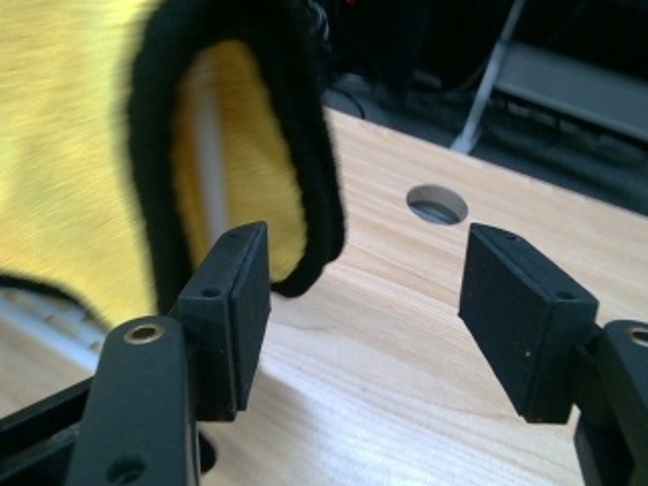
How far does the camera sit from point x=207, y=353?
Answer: about 7.5 centimeters
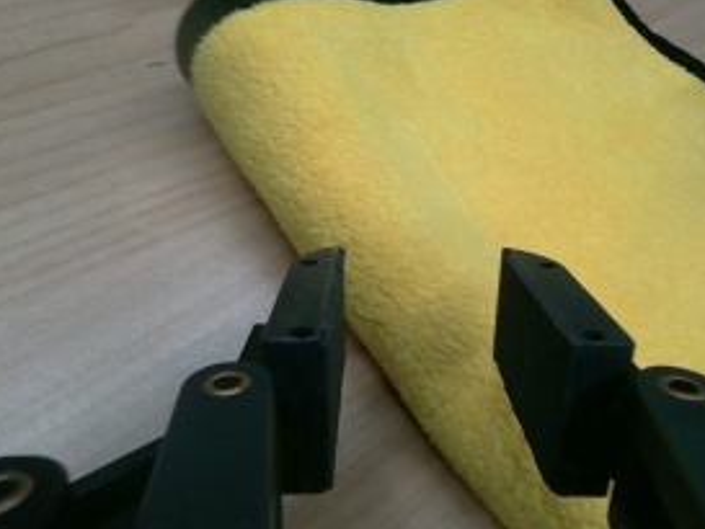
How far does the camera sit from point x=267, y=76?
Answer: about 13.9 centimeters
